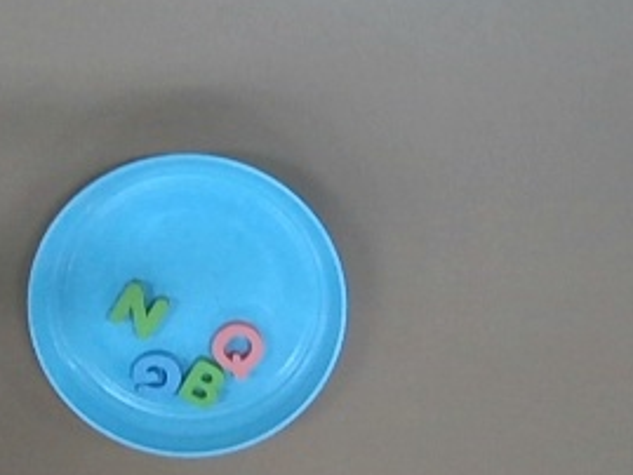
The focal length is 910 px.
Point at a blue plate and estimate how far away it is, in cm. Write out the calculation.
Location: (187, 290)
Endpoints: (29, 305), (344, 305)
Apparent size = 344 - 29 = 315 px
Physical size ~ 19.6 cm
Depth = focal length * physical size / apparent size = 910 * 19.6 / 315 = 56.6 cm
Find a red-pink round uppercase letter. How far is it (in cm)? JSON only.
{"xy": [234, 346], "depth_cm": 59.0}
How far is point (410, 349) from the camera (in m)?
0.599
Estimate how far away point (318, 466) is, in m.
0.617
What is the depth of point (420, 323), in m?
0.595
